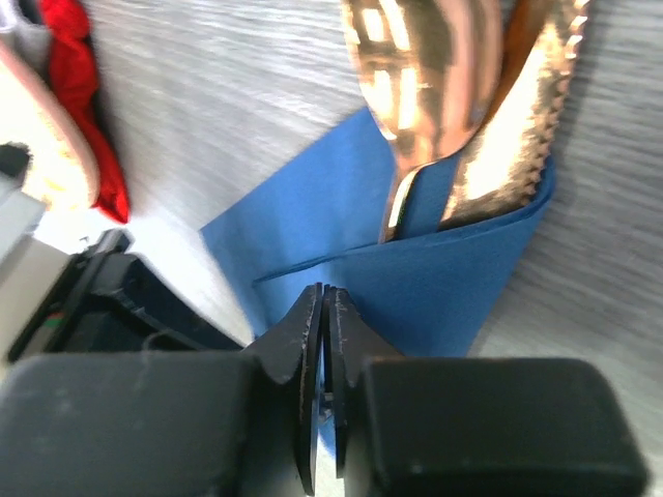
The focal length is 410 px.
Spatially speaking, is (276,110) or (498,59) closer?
(498,59)

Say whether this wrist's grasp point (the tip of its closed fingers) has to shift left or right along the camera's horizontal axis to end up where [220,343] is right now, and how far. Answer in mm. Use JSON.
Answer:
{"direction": "left", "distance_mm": 49}

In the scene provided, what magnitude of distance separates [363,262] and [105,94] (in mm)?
239

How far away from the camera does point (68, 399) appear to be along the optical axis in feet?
0.106

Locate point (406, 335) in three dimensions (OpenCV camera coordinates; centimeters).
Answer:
(2.5, 2.9, 13.5)

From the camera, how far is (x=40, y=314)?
0.476ft

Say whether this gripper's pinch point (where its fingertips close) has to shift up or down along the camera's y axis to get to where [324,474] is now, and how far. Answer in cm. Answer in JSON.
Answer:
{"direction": "down", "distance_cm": 13.6}

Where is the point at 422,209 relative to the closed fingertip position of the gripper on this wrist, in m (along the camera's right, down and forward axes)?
(0.027, -0.028, -0.039)

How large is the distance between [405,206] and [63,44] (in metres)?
0.249

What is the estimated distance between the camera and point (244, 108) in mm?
159

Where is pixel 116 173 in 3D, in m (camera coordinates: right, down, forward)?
(-0.167, -0.058, 0.311)

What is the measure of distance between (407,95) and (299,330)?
6.0 centimetres

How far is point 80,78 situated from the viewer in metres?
0.257

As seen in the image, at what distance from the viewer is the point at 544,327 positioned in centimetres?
10.3

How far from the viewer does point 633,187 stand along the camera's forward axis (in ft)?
0.252

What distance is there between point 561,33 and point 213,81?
0.444 ft

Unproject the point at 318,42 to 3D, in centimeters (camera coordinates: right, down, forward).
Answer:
(-0.4, -6.0, 11.8)

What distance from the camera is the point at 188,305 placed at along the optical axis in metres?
0.180

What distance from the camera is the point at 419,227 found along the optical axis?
0.113 m

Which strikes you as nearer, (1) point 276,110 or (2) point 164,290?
(1) point 276,110

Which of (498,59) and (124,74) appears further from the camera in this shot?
(124,74)

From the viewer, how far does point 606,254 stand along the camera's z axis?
85 millimetres

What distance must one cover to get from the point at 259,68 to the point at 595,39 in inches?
4.14

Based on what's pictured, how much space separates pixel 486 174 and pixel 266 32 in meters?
0.088

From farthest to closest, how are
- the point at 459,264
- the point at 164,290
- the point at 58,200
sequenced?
the point at 58,200 → the point at 164,290 → the point at 459,264

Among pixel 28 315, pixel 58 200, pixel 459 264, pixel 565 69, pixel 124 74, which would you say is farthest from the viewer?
pixel 58 200

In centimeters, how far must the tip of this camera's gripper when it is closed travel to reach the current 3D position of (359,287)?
1.6
